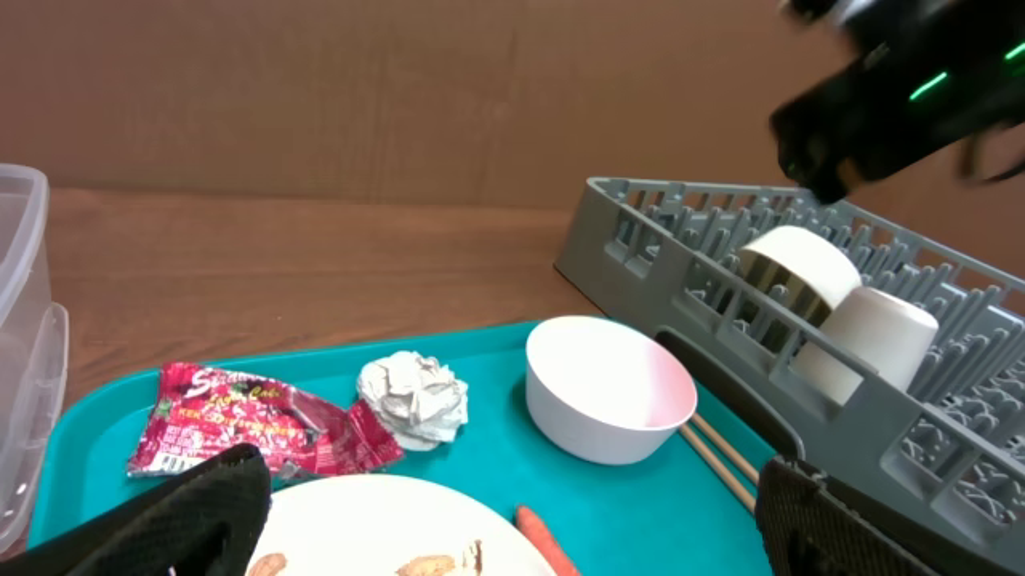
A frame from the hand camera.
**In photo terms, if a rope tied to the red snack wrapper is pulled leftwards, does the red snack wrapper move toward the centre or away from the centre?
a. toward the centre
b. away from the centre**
b.

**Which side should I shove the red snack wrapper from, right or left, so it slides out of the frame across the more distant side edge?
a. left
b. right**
a.

